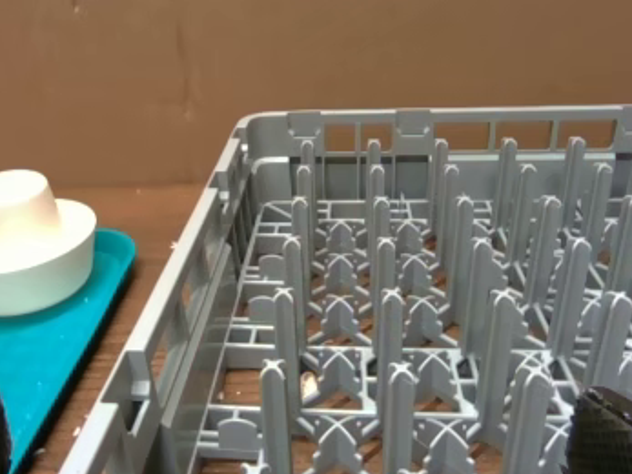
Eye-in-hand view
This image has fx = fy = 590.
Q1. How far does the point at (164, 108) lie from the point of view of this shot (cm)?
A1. 60 cm

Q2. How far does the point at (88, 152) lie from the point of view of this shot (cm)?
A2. 63 cm

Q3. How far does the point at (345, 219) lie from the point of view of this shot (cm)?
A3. 50 cm

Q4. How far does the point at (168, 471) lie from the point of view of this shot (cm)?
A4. 28 cm

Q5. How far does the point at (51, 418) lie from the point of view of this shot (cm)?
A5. 35 cm

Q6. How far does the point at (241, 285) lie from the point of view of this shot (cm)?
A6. 42 cm

